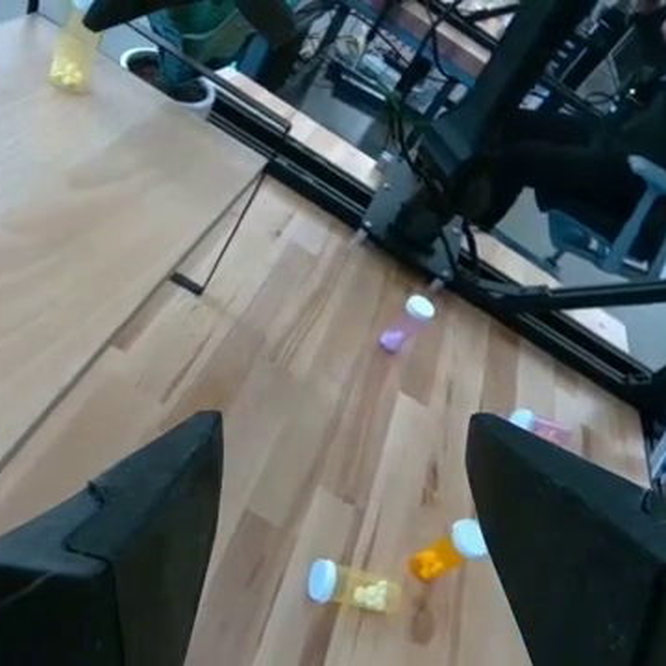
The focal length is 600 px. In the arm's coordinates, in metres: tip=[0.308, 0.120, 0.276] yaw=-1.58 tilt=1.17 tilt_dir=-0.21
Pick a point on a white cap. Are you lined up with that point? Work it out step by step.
White cap: at (324, 572)
Spot straight below the gripper: (151, 660)
Gap right in the image ~ 0.137 m
Gap up in the image ~ 0.107 m
Image right, in the arm's axes = (cos(yaw), sin(yaw)) = (cos(-1.58), sin(-1.58)) = (-0.009, -1.000)
Image up, in the arm's axes = (-sin(yaw), cos(yaw)) = (1.000, -0.009)
Move = gap right * image right + gap up * image up = 0.137 * (-0.009, -1.000) + 0.107 * (1.000, -0.009) = (0.106, -0.138) m
New position = tip + move = (0.308, 0.120) + (0.106, -0.138) = (0.414, -0.018) m
Distance to move = sqrt(0.106**2 + (-0.138)**2) = 0.174 m
Lined up (within 0.02 m)? 0.174 >= 0.02, so no
